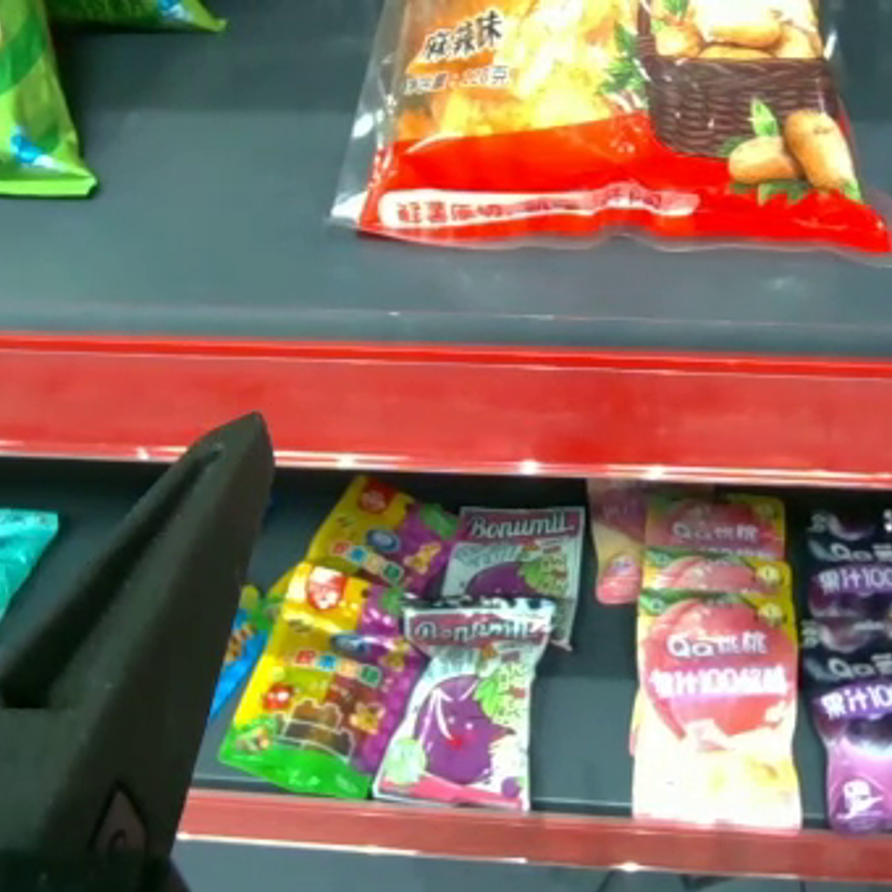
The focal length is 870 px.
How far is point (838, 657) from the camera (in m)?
0.64
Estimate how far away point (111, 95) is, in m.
0.37
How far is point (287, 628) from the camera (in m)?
0.65
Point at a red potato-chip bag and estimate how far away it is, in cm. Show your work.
Location: (578, 119)
Edges: (359, 111), (849, 132)
Span in pixels = sqrt((849 - 359)^2 + (132 - 111)^2) = 490 px
True span: about 16.5 cm
Depth = focal length * true span / span in pixels = 870 * 16.5 / 490 = 29.3 cm
